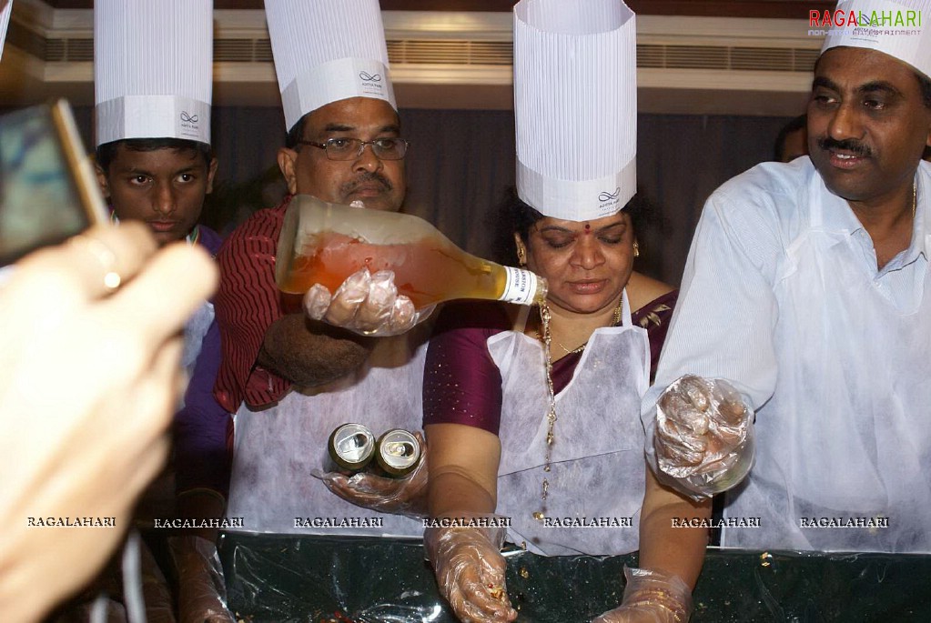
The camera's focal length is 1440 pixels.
**Let me know whether the glass bottle exceeds 0.1 m in width. Reply YES or NO.**
NO

**Which object is physically larger, the glass bottle or the eyeglasses located at <359, 147>? Tell me briefly.**
The glass bottle is bigger.

**Based on this photo, what's the distance between the eyeglasses located at <359, 147> and the glass bottle located at <394, 250>? No need to be exact. Tell me briefly.**
Approximately 0.5 m.

**Find the depth of the plastic glove located at <365, 305>. No need to be exact. Tell me briefly.**
1.5 m.

